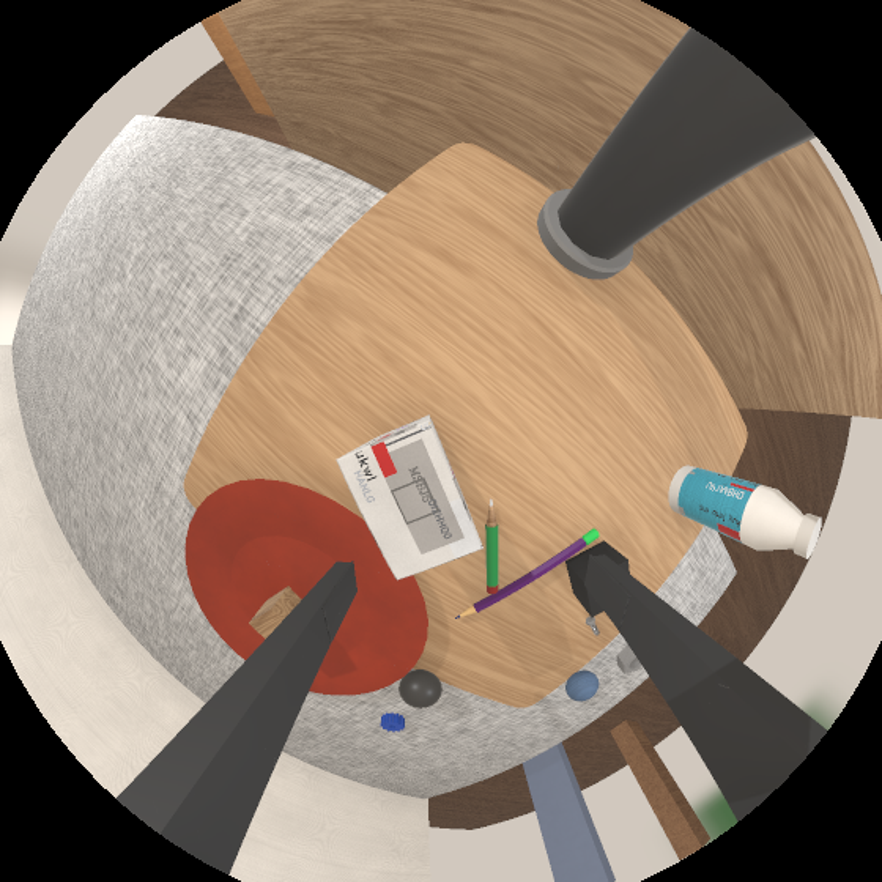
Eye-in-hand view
Query: Still short of the point at (x=377, y=700) after the jaws advance 2 in straight ahead? True or false?
Result: true
Query: Determine how far the end effector tips are from the pen at (x=492, y=550). Answer in inches.
Result: I'd put it at 4.9 in.
Query: On the wrist camera, does the arm need to shift up or down to be pointed dead at the point at (x=741, y=484)?
Result: Up in the wrist-cam view.
Query: Looking at the gripper, is the pencil at (x=533, y=574) off to its left or its right?
Result: right
Query: how much sideways and how much vertical for the gripper to target the block at (x=274, y=611)
Answer in inches.
Result: Approximately 5.8 in left and 3.6 in down.
